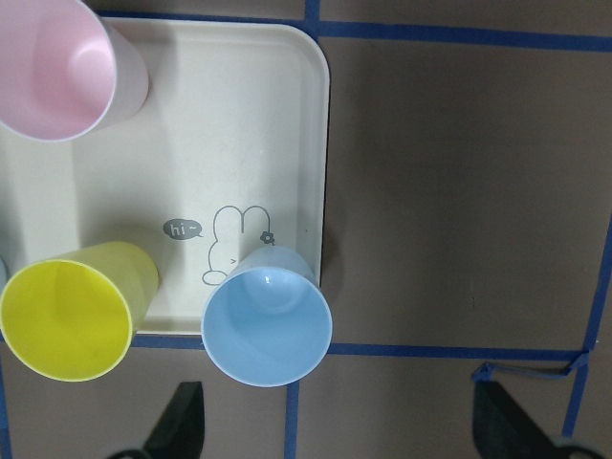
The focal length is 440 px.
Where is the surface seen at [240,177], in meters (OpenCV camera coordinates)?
(-0.049, -0.039, 0.322)

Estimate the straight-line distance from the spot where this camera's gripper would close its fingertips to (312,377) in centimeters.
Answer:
21.4

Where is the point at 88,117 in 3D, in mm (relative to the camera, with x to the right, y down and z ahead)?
(-145, -75, 292)

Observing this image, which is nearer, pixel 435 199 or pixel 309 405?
pixel 435 199

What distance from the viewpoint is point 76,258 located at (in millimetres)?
260

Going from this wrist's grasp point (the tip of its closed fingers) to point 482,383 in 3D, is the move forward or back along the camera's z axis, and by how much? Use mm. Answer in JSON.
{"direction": "back", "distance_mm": 20}

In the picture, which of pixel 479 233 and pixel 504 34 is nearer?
pixel 504 34

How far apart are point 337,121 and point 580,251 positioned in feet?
0.701

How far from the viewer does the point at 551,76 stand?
31.0cm

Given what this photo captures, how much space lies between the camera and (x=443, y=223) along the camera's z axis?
0.335 m

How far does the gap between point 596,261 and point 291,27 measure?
0.289 metres

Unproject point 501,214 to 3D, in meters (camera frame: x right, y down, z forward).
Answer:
(0.146, -0.013, 0.334)

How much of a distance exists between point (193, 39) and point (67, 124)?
9.9 centimetres

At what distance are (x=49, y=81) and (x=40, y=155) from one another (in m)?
0.061

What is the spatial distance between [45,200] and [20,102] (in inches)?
3.62

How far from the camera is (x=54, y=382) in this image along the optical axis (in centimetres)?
36.0

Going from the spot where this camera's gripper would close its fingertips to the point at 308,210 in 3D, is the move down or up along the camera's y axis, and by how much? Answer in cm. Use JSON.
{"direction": "up", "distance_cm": 7.3}

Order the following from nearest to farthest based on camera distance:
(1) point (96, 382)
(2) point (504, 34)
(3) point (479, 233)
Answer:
(2) point (504, 34)
(3) point (479, 233)
(1) point (96, 382)

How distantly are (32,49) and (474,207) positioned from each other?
0.310m

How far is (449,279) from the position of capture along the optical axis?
1.137 feet

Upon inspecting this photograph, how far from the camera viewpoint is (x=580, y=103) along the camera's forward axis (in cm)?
31.5

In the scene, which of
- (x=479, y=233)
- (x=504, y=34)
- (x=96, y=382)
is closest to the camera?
(x=504, y=34)

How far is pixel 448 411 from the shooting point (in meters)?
0.375

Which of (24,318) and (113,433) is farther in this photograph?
(113,433)

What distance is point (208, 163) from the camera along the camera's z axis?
31.9 cm

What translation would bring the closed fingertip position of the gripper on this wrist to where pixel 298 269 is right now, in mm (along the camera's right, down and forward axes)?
(-18, -34, 113)

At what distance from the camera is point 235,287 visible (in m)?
0.324
